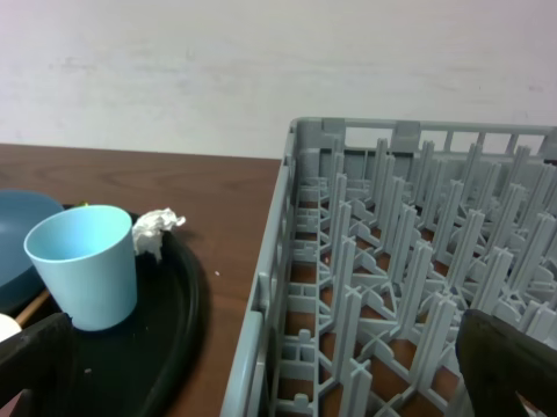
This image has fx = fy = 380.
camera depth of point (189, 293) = 33.3 cm
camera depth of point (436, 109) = 55.9 cm
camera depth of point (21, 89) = 62.3 cm
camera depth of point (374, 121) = 48.6 cm
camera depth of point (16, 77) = 61.2 cm
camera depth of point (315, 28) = 52.6 cm
